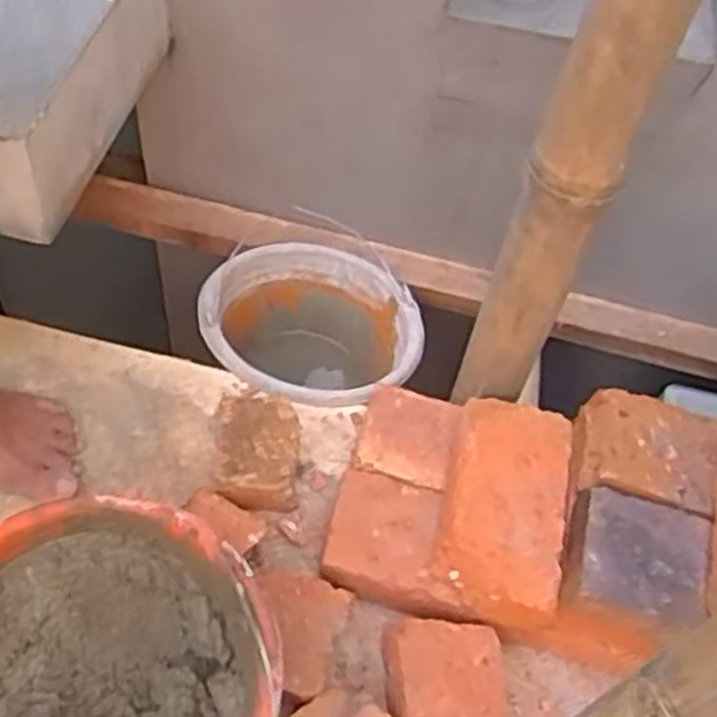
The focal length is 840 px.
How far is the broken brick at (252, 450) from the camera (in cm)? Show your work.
Edges: (257, 390), (257, 510)
Real span ≈ 11.4 cm
Span in pixels = 510 - 390 = 120 px
Distance = focal length × real span / span in pixels = 840 × 11.4 / 120 = 79.8 cm
